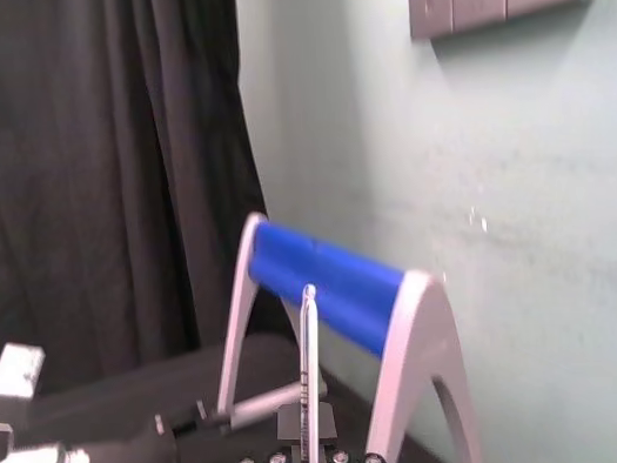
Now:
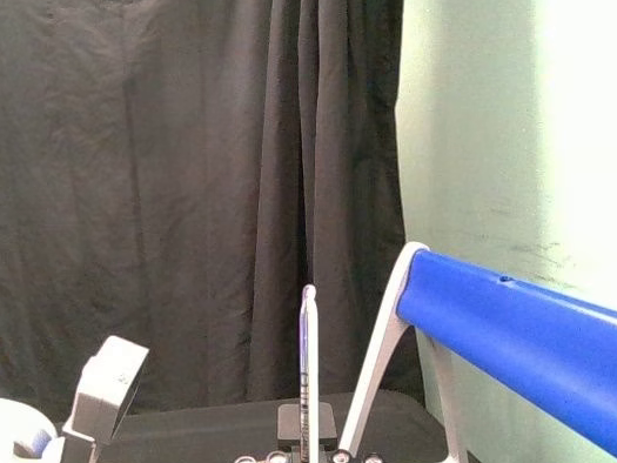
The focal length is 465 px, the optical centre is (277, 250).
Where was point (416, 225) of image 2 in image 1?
[274, 180]
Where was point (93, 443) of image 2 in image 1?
[10, 432]
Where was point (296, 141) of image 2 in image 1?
[149, 117]
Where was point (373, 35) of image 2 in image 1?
[207, 10]
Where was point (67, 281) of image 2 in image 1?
out of view
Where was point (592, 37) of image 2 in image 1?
[387, 16]
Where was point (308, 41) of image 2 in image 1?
[145, 20]
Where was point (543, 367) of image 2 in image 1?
[341, 306]
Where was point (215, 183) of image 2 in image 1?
[73, 164]
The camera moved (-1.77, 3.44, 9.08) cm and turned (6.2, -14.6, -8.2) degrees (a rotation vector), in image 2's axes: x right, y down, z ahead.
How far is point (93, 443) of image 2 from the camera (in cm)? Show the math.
Same point in image 1: (10, 432)
Lens distortion: small
Corrected for the turn = (10, 432) rotated by (-6.2, 14.6, 8.2) degrees = (118, 439)
Disparity in x = 118 - 93 = 25 px
Pixels from centre = 118 - 277 = -159 px
Depth = (focal length * move right - pixels from centre * move ahead) / disparity = (465 * (-1.77) - (-159) * 9.08) / 25 = (-823.05 - (-1443.72)) / 25 = 620.67 / 25 = 24.8 cm
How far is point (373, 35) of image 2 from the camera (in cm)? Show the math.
Same point in image 1: (207, 10)
Lens distortion: small
Corrected for the turn = (207, 10) rotated by (-6.2, 14.6, 8.2) degrees = (356, 71)
Disparity in y = 71 - 35 = 36 px
Pixels from centre = 71 - 250 = -179 px
Depth = (focal length * move down - pixels from centre * move ahead) / disparity = (465 * 3.44 - (-179) * 9.08) / 36 = (1599.6 - (-1625.32)) / 36 = 3224.92 / 36 = 89.6 cm
